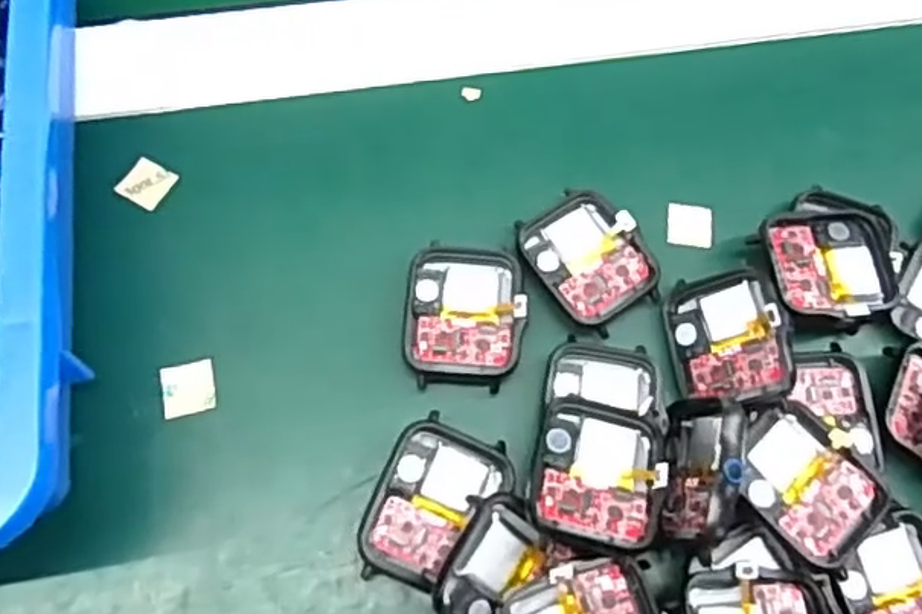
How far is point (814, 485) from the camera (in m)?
0.253
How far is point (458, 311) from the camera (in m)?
0.278
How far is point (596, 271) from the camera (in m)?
0.288
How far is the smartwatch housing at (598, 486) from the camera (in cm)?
25.4
